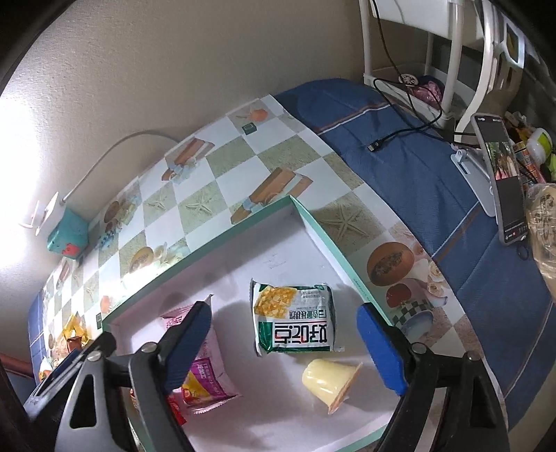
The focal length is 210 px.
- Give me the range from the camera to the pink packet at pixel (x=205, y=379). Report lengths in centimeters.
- 14.2cm
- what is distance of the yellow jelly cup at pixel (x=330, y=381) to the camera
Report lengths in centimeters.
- 13.0cm
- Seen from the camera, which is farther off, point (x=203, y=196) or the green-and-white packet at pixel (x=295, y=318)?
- point (x=203, y=196)
